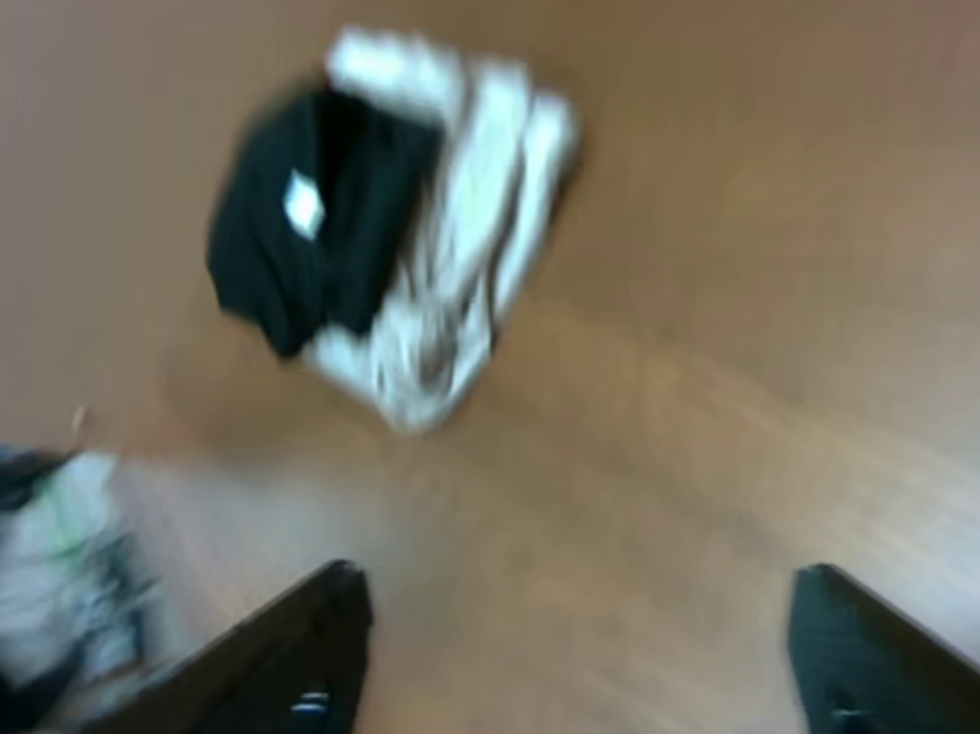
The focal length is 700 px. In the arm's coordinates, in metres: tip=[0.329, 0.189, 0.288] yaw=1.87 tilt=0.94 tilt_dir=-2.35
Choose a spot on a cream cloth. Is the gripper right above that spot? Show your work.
Cream cloth: pixel (408, 369)
Where the gripper would land: (922, 606)
Error right in the picture ≈ -0.316 m
Error up in the picture ≈ 0.162 m
Picture right, in the arm's axes = (cos(yaw), sin(yaw)) = (cos(1.87), sin(1.87)) = (-0.295, 0.956)
Picture up, in the arm's axes = (-sin(yaw), cos(yaw)) = (-0.956, -0.295)
Move = error right × picture right + error up × picture up = -0.316 × (-0.295, 0.956) + 0.162 × (-0.956, -0.295) = (-0.062, -0.350) m
New position = tip + move = (0.329, 0.189) + (-0.062, -0.350) = (0.267, -0.161) m
Distance to move = √((-0.062)² + (-0.350)²) = 0.355 m
Lined up (within 0.02 m)? 0.355 ≥ 0.02, so no
